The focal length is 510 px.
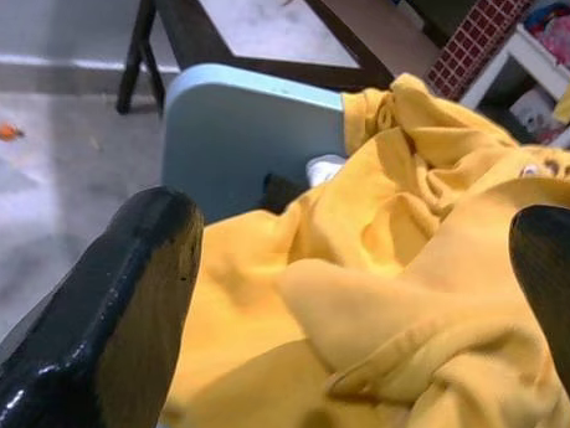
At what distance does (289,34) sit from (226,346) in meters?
0.785

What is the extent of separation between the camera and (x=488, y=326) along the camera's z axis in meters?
0.170

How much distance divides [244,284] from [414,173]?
158 millimetres

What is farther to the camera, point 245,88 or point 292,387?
point 245,88

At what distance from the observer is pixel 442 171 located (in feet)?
1.105

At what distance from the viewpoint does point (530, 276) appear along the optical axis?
95 mm

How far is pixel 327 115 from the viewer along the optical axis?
0.389m

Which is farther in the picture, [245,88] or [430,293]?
[245,88]

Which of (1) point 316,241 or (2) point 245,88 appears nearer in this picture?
(1) point 316,241

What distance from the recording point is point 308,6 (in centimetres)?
101.9

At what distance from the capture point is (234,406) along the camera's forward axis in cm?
21.0

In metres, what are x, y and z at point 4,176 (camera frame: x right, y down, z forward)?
(-0.530, -0.072, 0.996)

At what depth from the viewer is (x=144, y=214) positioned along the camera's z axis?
0.283 feet

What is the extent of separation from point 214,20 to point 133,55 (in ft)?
1.032

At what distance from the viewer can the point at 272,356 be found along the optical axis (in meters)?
0.218

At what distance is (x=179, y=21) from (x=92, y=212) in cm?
42.4

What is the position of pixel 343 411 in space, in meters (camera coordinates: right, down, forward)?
(0.023, 0.076, 0.196)

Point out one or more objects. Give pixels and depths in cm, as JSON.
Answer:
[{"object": "yellow cloth", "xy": [425, 307], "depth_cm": 18.2}]
